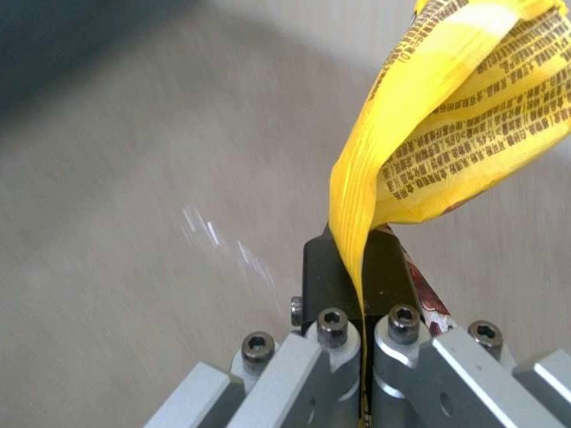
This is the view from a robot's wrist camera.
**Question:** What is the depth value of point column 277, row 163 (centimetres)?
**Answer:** Roughly 61.5 centimetres

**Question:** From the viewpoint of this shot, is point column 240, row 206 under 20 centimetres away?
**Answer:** No

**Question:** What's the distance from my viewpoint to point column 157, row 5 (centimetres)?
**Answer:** Roughly 77.4 centimetres

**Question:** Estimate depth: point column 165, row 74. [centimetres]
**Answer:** Roughly 76.7 centimetres

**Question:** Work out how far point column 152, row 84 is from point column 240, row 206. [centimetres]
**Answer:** Roughly 32.5 centimetres

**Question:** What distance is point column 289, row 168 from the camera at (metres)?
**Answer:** Roughly 0.605 metres

